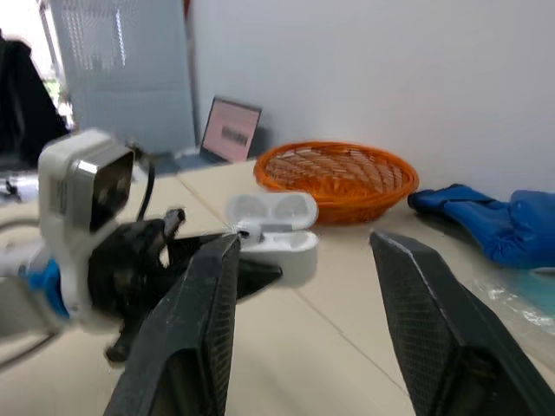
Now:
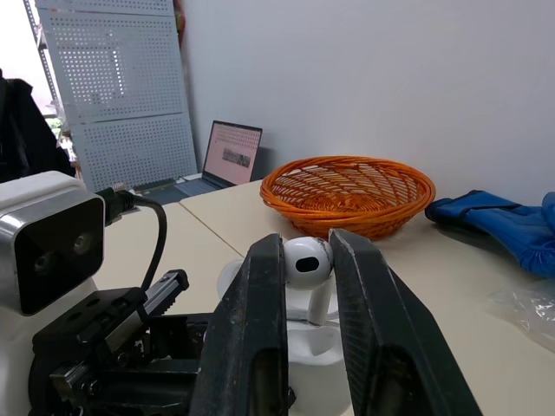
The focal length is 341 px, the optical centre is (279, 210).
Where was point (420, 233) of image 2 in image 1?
[401, 220]
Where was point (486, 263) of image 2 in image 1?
[456, 252]
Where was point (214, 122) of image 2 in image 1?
[215, 99]
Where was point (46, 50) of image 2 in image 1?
[48, 12]
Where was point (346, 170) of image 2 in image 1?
[338, 156]
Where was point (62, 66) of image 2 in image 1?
[65, 29]
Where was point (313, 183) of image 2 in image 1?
[305, 166]
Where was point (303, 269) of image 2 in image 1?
moved
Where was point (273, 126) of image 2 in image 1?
[271, 106]
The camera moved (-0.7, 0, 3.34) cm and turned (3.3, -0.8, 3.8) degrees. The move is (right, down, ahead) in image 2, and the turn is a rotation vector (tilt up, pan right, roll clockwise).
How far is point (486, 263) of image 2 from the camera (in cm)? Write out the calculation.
Same point in image 1: (456, 252)
Lens distortion: small
Corrected for the turn = (456, 252) rotated by (-3.3, 0.8, -3.8) degrees = (467, 260)
Shift in x = 467 - 486 = -19 px
Pixels from centre = 467 - 279 = 188 px
Depth = (focal length * move right - pixels from centre * move ahead) / shift = (341 * (-0.7) - 188 * 3.34) / (-19) = (-238.7 - 627.92) / (-19) = -866.62 / (-19) = 45.6 cm
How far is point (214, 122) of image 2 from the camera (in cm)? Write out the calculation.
Same point in image 1: (215, 99)
Lens distortion: small
Corrected for the turn = (215, 99) rotated by (-3.3, 0.8, -3.8) degrees = (214, 125)
Shift in y = 125 - 122 = 3 px, too small to triangulate
Depth: about 124.0 cm
